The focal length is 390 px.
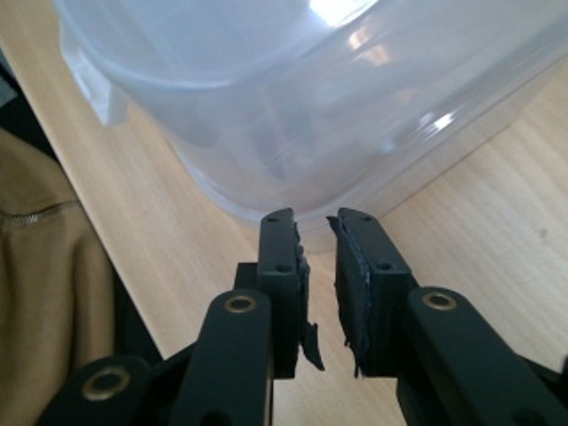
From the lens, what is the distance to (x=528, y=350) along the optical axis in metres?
0.20

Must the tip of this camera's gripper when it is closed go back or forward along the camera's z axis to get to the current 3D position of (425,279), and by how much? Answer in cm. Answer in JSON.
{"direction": "forward", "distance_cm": 10.3}

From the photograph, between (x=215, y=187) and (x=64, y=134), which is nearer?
(x=215, y=187)

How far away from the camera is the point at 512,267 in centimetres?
21.0

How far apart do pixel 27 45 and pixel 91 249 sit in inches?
6.85

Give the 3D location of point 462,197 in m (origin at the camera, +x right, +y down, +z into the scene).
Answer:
(0.103, -0.009, 0.223)

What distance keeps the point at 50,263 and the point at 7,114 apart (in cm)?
21.8

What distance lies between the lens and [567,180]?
0.22m

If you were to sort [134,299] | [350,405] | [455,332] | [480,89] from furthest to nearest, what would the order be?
[134,299] > [350,405] > [480,89] > [455,332]

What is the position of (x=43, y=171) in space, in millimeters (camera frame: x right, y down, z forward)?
(-207, -36, 330)

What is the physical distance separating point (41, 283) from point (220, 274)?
14.6cm

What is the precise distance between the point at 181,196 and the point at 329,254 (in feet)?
0.34

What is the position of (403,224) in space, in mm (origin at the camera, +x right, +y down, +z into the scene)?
(70, 7, 225)

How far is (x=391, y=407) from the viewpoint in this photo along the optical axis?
7.96 inches

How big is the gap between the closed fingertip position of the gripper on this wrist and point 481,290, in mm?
143

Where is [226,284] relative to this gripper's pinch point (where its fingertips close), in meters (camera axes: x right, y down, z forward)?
(-0.043, 0.037, 0.121)

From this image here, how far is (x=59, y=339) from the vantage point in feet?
0.87

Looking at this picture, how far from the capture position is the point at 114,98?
0.669ft

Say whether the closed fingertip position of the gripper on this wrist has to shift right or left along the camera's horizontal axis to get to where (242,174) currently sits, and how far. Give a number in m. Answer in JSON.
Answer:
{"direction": "left", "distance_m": 0.036}

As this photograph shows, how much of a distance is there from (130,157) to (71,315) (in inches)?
4.82

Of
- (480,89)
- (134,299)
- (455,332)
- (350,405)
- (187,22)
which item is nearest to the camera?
(455,332)

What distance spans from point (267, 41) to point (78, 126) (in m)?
0.15

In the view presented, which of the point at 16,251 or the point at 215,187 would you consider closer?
the point at 215,187

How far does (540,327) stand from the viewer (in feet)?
0.66

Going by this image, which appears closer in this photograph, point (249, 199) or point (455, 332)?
point (455, 332)

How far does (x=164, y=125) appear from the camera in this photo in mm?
267

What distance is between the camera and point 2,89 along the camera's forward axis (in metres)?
1.09
